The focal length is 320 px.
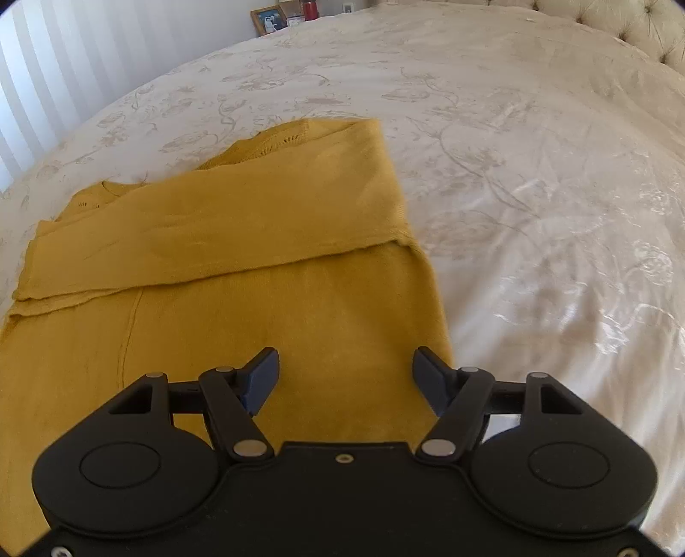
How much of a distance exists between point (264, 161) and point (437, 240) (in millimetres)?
156

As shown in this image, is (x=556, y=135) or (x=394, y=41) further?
(x=394, y=41)

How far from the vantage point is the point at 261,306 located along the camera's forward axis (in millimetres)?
174

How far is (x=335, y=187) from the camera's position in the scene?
0.725 ft

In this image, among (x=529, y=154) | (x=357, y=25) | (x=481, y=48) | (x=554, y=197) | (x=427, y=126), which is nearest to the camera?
(x=554, y=197)

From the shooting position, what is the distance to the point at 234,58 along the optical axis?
518 mm

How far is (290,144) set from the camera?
0.877 feet

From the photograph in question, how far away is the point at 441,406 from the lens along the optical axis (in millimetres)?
99

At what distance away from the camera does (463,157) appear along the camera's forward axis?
247 mm

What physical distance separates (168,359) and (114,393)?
0.044 m

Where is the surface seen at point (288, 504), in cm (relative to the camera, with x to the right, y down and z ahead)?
(-1.0, 3.6, 4.2)

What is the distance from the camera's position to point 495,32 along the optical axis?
512mm

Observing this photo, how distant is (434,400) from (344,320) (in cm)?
7.0

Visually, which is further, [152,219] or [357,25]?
[357,25]

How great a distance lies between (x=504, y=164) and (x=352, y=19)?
78.9 centimetres

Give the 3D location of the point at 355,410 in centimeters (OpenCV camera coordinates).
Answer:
(0.4, 5.7, 13.3)

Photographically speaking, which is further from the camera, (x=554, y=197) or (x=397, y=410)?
(x=554, y=197)

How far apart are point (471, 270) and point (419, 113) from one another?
212 millimetres

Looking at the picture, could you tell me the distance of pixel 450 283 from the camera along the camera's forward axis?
170 millimetres

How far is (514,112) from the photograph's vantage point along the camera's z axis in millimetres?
304

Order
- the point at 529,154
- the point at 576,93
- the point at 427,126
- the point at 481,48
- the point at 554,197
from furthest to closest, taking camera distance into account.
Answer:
the point at 481,48 → the point at 576,93 → the point at 427,126 → the point at 529,154 → the point at 554,197

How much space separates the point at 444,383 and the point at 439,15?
91.4 centimetres

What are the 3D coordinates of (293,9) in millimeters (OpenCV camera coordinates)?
(-244, -1226, 1041)
